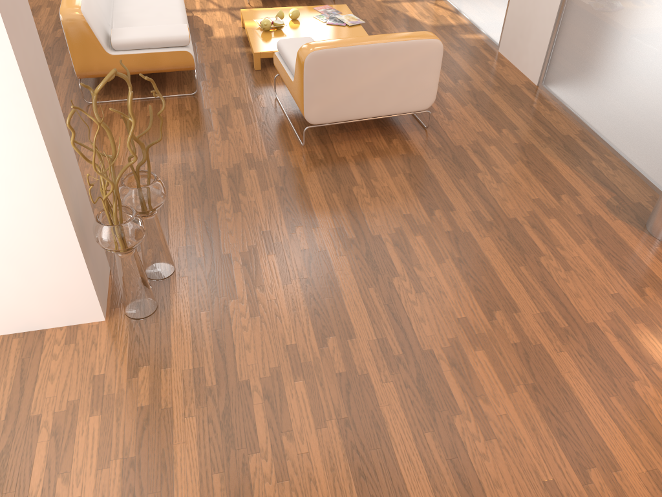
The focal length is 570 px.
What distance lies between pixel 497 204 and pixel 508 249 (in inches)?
15.6

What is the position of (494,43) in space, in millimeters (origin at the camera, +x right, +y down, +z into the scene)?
(1467, -1837, 5132)

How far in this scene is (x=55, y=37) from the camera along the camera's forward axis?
503 centimetres

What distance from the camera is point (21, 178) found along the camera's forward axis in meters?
2.05

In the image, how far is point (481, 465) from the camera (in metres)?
2.10

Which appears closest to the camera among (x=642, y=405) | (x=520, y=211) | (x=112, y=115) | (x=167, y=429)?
(x=167, y=429)

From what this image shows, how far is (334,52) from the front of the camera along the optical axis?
132 inches

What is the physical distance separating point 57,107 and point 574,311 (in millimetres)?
2409

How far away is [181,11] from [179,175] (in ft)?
6.19

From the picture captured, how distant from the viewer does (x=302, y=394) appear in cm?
231

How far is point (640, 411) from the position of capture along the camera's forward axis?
230cm

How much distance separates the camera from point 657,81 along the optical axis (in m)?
3.37

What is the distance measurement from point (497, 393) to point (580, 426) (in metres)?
0.33

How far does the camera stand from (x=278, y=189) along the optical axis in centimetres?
338

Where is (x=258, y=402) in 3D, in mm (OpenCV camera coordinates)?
(-289, 611, 2281)

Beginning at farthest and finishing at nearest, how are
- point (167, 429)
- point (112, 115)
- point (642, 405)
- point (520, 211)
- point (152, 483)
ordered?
point (112, 115), point (520, 211), point (642, 405), point (167, 429), point (152, 483)

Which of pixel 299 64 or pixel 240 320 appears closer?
pixel 240 320

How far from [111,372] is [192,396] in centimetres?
37

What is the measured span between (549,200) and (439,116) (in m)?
1.13

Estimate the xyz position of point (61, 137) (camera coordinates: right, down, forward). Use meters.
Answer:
(-1.04, -0.43, 2.22)

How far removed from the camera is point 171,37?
402cm

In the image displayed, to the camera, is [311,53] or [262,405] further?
[311,53]

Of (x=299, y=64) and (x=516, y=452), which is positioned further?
(x=299, y=64)
